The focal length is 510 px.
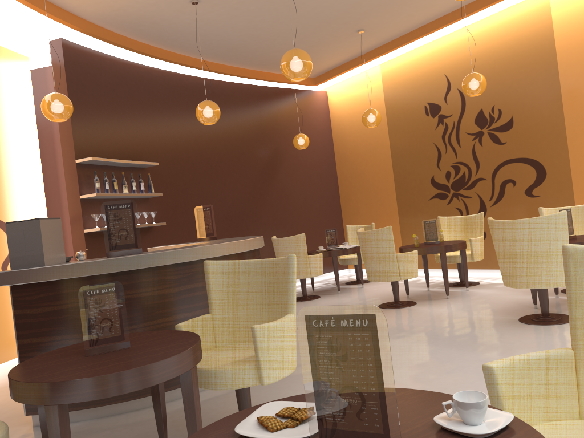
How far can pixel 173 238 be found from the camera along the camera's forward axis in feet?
25.3

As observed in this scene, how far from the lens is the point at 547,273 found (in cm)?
445

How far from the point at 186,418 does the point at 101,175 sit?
196 inches

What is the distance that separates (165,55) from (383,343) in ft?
24.3

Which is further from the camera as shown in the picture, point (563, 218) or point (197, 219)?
point (197, 219)

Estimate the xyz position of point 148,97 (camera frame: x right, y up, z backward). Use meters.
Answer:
(-2.15, 1.82, -7.58)

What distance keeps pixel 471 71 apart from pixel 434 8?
116 centimetres

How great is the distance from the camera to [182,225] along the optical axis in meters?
7.88

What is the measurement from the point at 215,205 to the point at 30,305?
508cm

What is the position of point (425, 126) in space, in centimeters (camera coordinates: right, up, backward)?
(227, 156, -858)

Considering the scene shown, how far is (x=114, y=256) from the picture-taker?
3.73 metres

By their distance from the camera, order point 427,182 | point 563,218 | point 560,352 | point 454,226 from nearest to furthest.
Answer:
point 560,352 → point 563,218 → point 454,226 → point 427,182

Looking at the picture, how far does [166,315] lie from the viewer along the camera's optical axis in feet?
12.1

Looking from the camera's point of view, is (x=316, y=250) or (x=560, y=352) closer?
(x=560, y=352)

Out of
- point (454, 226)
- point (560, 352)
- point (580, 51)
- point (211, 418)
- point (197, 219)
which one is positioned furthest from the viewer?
point (454, 226)

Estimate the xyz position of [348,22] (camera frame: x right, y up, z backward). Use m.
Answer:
(0.82, 2.88, -7.40)

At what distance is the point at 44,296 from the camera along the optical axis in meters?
3.48

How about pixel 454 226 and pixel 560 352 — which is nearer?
pixel 560 352

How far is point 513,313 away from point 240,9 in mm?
4889

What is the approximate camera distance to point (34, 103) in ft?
23.7

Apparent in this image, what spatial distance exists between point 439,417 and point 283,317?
169 centimetres

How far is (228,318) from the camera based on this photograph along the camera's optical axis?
3291 millimetres

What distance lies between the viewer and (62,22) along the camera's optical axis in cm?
596
